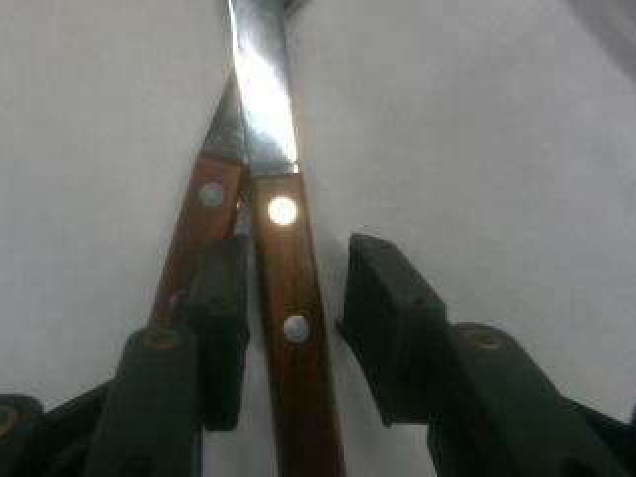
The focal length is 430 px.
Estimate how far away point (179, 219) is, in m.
0.109
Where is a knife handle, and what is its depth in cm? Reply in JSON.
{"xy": [309, 440], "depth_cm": 8.4}
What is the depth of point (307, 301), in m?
0.087
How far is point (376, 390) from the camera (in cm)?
7.9
